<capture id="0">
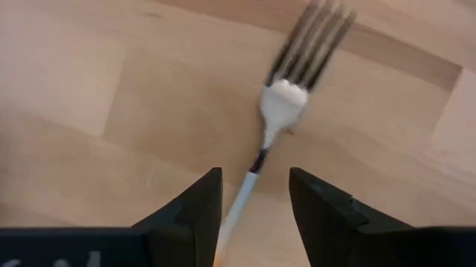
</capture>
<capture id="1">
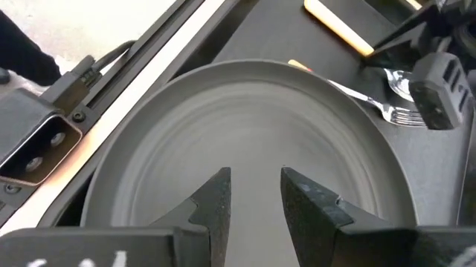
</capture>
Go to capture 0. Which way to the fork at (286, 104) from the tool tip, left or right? Easy: right.
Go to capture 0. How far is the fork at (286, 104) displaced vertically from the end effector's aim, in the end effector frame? Offset is 0.028 meters up.
